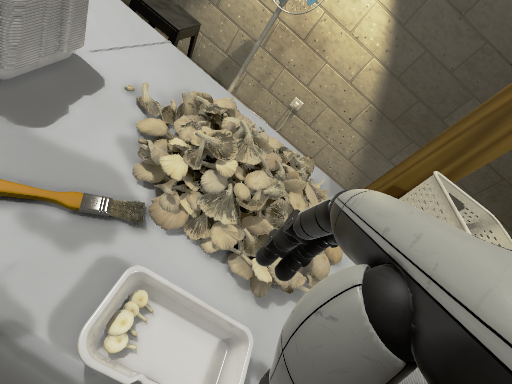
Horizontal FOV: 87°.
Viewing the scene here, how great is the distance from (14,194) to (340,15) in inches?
81.97

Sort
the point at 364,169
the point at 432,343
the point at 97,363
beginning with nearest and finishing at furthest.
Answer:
the point at 432,343 → the point at 97,363 → the point at 364,169

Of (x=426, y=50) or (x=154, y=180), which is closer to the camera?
(x=154, y=180)

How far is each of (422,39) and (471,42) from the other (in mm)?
274

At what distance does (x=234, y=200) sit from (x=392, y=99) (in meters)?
1.98

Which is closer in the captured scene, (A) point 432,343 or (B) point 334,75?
(A) point 432,343

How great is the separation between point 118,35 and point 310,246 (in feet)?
2.10

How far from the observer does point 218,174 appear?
1.422 feet

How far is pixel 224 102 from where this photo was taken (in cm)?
54.0

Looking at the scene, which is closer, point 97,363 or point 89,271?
point 97,363

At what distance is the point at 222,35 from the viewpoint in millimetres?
2114

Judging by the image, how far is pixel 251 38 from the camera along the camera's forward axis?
6.753 feet

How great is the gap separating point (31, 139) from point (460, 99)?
91.12 inches

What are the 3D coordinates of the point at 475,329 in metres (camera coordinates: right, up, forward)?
(0.053, -0.033, 0.065)

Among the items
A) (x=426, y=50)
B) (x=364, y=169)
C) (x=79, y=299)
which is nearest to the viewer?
(x=79, y=299)

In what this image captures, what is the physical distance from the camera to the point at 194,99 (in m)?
0.56

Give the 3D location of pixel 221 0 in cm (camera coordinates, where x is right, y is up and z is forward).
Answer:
(-25.4, 140.8, 198.2)

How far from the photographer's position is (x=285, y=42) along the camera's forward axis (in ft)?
6.54

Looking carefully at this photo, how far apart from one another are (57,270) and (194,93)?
0.45m

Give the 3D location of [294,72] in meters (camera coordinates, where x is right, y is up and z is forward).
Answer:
(0.298, 0.926, 2.089)

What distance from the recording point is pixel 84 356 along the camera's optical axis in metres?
0.24

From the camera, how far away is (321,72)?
2.03 meters

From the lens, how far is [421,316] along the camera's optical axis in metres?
0.08
